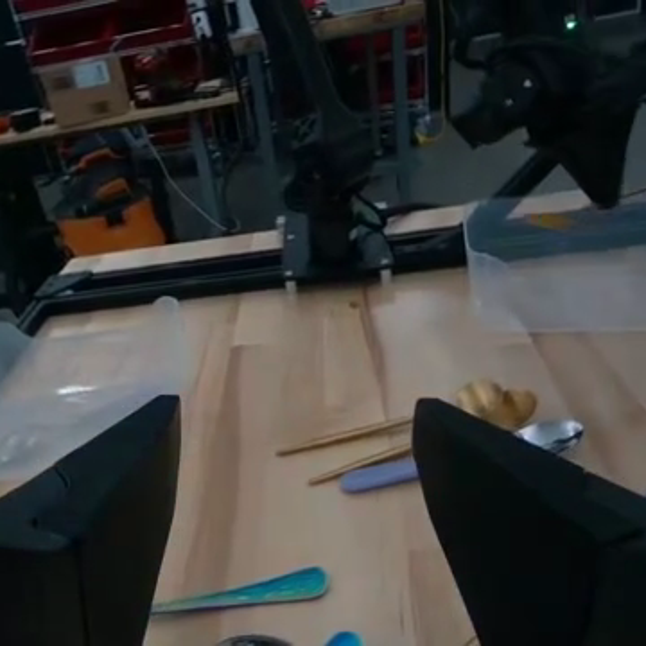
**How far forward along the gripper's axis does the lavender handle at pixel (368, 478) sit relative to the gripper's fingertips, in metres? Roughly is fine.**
0.25 metres

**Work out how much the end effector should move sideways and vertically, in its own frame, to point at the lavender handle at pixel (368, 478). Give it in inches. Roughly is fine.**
Right by 3 inches / down by 7 inches

